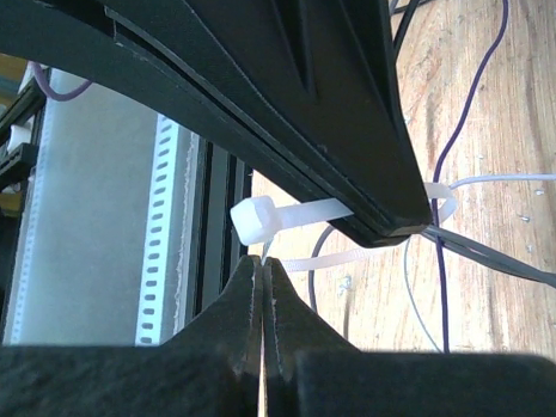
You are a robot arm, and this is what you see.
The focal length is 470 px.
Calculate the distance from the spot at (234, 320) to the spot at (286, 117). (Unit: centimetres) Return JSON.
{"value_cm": 4.2}
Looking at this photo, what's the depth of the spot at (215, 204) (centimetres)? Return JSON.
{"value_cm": 33.2}
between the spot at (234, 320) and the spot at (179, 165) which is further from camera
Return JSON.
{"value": "spot at (179, 165)"}
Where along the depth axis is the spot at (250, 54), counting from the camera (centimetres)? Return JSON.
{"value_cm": 9.8}
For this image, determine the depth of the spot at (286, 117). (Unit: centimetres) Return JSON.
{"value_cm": 9.7}
